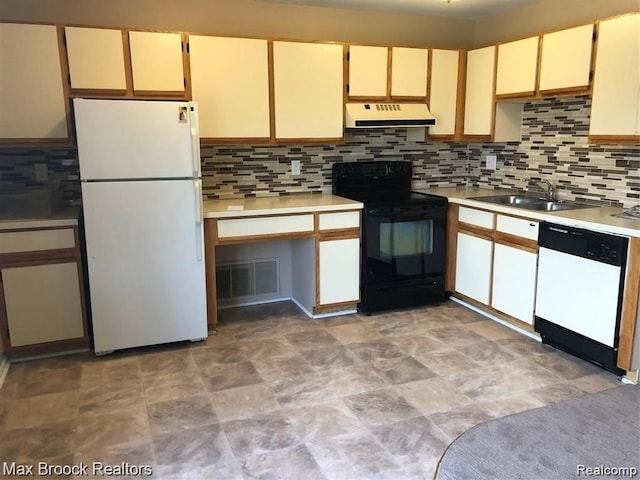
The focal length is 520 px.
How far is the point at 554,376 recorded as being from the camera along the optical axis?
9.74 feet

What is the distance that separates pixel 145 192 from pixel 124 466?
1569mm

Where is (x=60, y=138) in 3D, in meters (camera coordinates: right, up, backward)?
(-1.65, 0.64, -3.27)

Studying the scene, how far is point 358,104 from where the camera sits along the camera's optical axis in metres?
3.99

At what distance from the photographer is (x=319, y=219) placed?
372cm

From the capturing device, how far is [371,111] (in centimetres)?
397

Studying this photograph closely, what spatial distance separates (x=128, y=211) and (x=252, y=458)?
65.2 inches

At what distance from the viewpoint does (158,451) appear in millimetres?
2291

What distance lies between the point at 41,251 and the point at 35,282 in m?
0.19

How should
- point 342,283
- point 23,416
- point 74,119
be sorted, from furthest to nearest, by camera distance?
1. point 342,283
2. point 74,119
3. point 23,416

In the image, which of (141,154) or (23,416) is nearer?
(23,416)

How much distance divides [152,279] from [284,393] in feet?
3.72

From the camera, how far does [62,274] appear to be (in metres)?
3.19

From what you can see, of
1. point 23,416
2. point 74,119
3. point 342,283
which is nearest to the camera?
point 23,416

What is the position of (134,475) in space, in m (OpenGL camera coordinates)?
(-0.77, -0.98, -2.14)

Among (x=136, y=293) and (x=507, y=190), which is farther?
(x=507, y=190)

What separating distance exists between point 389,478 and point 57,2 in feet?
11.6

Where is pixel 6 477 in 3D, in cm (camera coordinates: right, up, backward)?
(-129, -98, -213)

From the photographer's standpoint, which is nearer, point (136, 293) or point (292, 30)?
point (136, 293)

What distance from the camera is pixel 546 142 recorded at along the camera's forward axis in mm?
3994

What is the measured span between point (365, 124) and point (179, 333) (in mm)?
2016

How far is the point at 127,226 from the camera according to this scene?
3.12 meters

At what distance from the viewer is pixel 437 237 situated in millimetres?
4074
